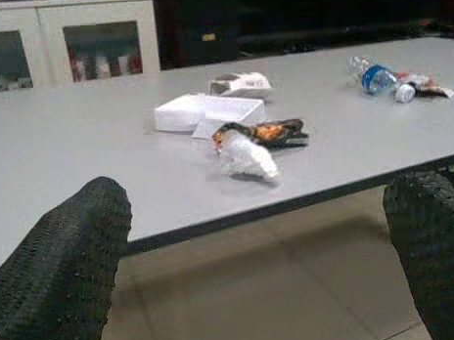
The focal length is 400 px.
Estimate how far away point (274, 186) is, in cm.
43.3
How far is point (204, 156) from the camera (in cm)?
51.0
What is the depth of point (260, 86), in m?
0.70
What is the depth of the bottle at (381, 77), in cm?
69.0
